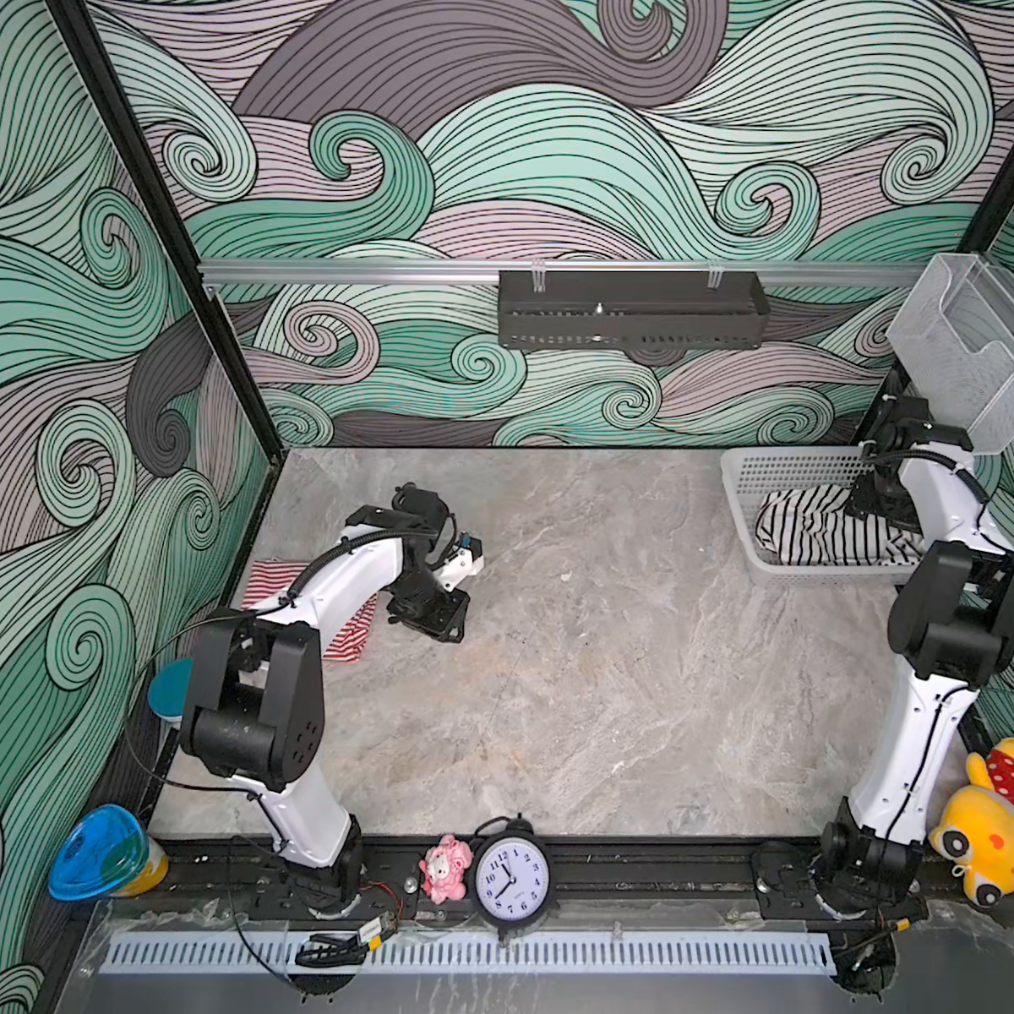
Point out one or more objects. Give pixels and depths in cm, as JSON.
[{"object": "black round alarm clock", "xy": [512, 865], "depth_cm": 74.3}, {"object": "pink plush toy", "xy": [445, 876], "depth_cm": 72.2}, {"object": "yellow plush toy red shirt", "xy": [991, 829], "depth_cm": 72.4}, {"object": "blue yellow plastic toy", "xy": [106, 851], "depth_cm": 68.7}, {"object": "black base rail", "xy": [658, 880], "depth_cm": 76.0}, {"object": "white slotted cable duct", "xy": [240, 952], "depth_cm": 70.7}]
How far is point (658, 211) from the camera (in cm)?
91.2
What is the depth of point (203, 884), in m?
0.763
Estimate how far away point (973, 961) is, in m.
0.707
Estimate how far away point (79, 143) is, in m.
0.751
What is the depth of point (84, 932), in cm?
72.1
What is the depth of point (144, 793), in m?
0.867
